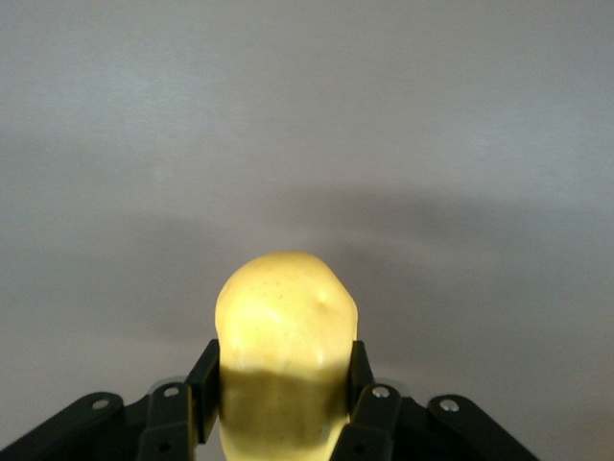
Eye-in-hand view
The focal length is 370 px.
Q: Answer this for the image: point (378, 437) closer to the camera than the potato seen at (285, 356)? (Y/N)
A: Y
